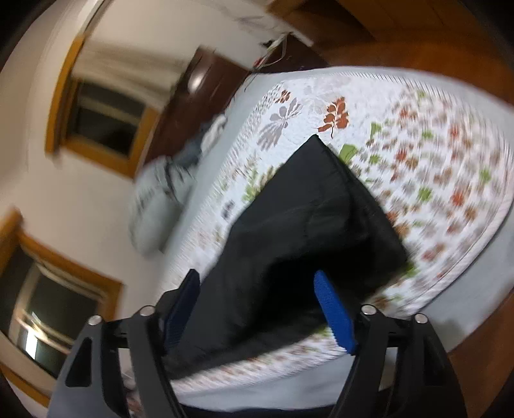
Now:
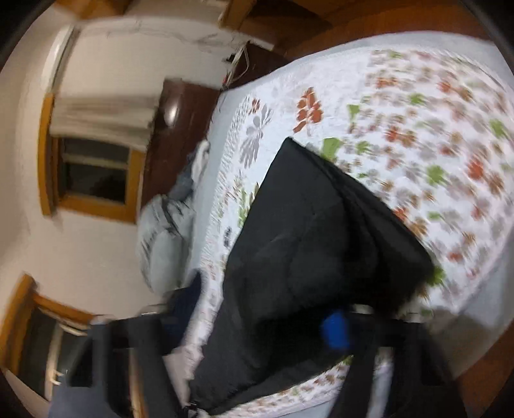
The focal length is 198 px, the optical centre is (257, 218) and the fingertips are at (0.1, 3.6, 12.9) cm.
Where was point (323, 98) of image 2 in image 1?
[352, 110]
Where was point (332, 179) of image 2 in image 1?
[344, 177]
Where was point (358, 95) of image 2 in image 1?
[383, 117]
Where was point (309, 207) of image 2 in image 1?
[322, 193]
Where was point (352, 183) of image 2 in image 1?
[359, 184]
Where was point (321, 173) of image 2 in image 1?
[337, 171]
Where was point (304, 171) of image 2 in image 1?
[323, 166]
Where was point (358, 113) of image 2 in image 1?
[379, 131]
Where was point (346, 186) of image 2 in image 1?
[354, 185]
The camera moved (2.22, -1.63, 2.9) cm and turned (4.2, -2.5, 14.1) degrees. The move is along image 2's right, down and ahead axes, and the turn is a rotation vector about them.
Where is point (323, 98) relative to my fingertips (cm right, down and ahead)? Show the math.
Match in image 1: (352, 110)
Lens distortion: too large to triangulate
Estimated depth ≈ 20.0 cm
Right of the camera ≈ 8.1 cm
Down from the camera ≈ -14.6 cm
Offset = (right, down, depth) - fingertips = (8.1, -14.6, 20.0) - (0.1, 3.6, 12.9) = (8.0, -18.2, 7.1) cm
Between the fingers? no
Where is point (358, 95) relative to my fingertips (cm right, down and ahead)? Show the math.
Match in image 1: (383, 117)
Lens distortion: too large to triangulate
Estimated depth ≈ 14.3 cm
Right of the camera ≈ 9.7 cm
Down from the camera ≈ -11.7 cm
Offset = (right, down, depth) - fingertips = (9.7, -11.7, 14.3) - (0.1, 3.6, 12.9) = (9.6, -15.3, 1.4) cm
Between the fingers? no
